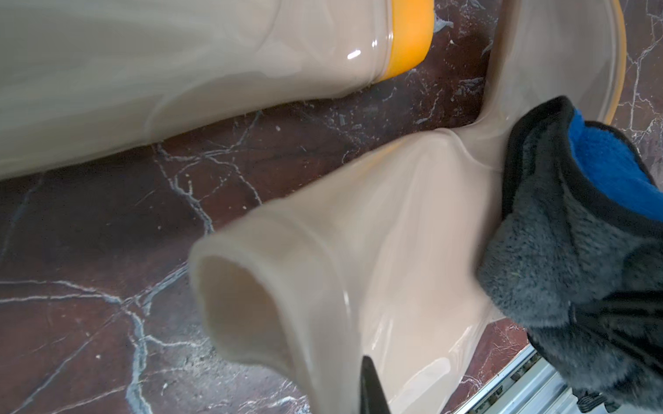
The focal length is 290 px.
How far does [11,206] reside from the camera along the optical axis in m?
0.14

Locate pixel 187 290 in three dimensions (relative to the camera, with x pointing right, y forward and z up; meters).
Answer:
(-0.081, 0.172, -0.044)

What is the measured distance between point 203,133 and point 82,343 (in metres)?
0.12

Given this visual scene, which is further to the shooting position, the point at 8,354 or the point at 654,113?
the point at 654,113

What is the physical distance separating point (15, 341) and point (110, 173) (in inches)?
3.24

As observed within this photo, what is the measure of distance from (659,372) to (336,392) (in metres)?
0.15

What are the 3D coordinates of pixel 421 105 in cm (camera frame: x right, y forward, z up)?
(7.1, 22.4, 7.4)

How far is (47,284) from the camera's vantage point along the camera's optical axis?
0.486 ft

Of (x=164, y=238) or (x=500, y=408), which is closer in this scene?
(x=164, y=238)

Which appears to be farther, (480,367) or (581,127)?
(480,367)

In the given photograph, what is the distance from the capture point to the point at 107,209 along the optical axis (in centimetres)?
15.5

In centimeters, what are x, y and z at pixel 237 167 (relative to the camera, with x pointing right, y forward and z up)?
(-5.5, 17.6, 2.2)

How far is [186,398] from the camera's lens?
0.18 meters

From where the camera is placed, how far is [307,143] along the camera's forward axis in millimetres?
191

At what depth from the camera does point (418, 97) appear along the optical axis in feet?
0.73

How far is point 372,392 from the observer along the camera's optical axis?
0.08 m

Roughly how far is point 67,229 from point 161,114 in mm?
75

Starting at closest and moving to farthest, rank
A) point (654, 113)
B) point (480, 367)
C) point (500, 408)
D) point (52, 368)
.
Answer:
1. point (52, 368)
2. point (480, 367)
3. point (500, 408)
4. point (654, 113)

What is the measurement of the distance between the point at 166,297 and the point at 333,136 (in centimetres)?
13.3

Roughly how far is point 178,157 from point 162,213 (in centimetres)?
3.0

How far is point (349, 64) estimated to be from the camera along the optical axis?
0.483ft

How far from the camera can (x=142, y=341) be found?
0.17 m

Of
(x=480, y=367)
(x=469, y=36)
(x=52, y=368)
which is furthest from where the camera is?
(x=480, y=367)
